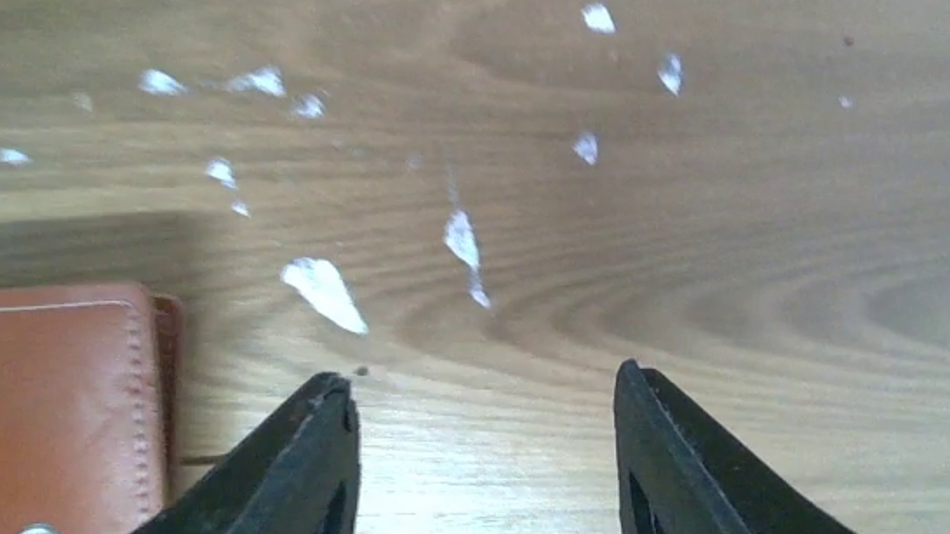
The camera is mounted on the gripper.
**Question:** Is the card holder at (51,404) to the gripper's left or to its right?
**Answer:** Hmm, left.

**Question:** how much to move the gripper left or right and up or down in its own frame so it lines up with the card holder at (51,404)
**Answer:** Move the gripper 3.5 in left and 1.2 in down.

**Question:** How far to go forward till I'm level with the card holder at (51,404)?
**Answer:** Close to 1.3 in.

